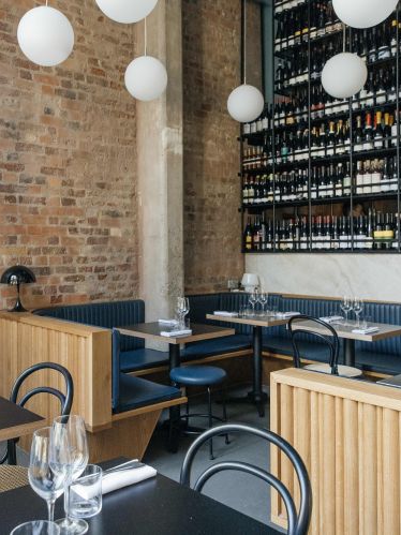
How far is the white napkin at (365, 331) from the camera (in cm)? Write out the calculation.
Endpoints: (352, 332), (379, 329)
True size ≈ 22.2 cm
Size in pixels = √((379 − 352)² + (332 − 329)²) = 27 px
Focal length ≈ 540 px
Depth = focal length × true size / size in pixels = 540 × 22.2 / 27 = 444.0 cm
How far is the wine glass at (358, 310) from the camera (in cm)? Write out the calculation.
Endpoints: (358, 297), (357, 326)
True size ≈ 25.7 cm
Size in pixels = √((358 − 357)² + (326 − 297)²) = 29 px
Depth = focal length × true size / size in pixels = 540 × 25.7 / 29 = 478.6 cm
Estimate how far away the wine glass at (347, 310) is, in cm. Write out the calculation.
Endpoints: (347, 296), (345, 321)
True size ≈ 22.8 cm
Size in pixels = √((347 − 345)² + (321 − 296)²) = 25 px
Depth = focal length × true size / size in pixels = 540 × 22.8 / 25 = 492.5 cm
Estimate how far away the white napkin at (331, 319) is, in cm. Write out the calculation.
Endpoints: (322, 320), (343, 318)
True size ≈ 19.6 cm
Size in pixels = √((343 − 322)² + (320 − 318)²) = 21 px
Depth = focal length × true size / size in pixels = 540 × 19.6 / 21 = 504.0 cm
